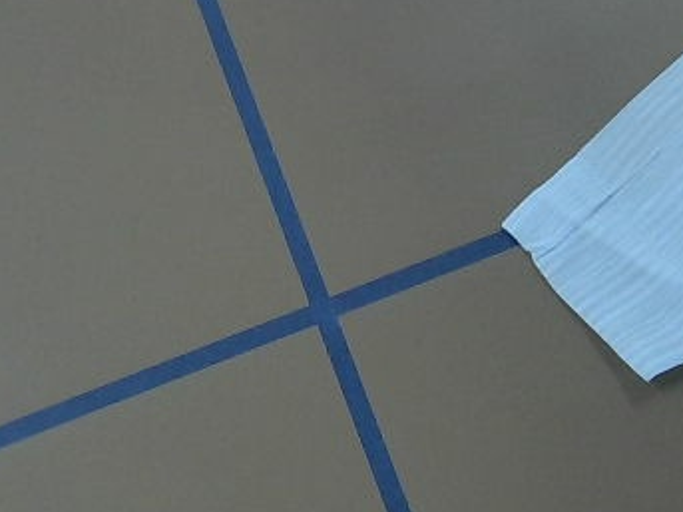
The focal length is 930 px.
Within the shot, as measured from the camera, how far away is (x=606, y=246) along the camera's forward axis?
0.432m

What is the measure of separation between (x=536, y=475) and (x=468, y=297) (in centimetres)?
8.6

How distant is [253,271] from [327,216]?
44 millimetres

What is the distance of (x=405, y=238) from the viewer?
44.2cm

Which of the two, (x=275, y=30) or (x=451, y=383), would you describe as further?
(x=275, y=30)

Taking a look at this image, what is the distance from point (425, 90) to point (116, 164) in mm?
157

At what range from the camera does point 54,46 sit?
0.483 metres

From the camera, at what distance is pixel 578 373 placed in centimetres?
41.9

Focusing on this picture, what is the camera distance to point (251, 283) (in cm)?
44.2

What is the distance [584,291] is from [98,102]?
0.845 feet

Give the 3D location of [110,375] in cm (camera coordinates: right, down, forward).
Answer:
(-10.8, 5.6, 43.6)

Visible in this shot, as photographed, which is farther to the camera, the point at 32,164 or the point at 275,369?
the point at 32,164

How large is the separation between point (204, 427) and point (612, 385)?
187mm

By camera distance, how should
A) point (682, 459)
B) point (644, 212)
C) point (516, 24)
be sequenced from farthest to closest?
point (516, 24) > point (644, 212) > point (682, 459)

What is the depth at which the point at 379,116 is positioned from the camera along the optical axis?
1.505 ft

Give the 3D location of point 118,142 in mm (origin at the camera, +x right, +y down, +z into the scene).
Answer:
(-111, -57, 466)

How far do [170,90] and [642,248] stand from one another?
0.244 metres

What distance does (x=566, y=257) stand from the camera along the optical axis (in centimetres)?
43.2

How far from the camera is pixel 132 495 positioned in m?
0.421

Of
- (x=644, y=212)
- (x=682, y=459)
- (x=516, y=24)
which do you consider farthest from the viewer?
(x=516, y=24)

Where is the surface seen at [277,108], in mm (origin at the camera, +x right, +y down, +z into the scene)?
(-32, -74, 464)

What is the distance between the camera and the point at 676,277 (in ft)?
1.395

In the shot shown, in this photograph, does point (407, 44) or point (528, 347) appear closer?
point (528, 347)
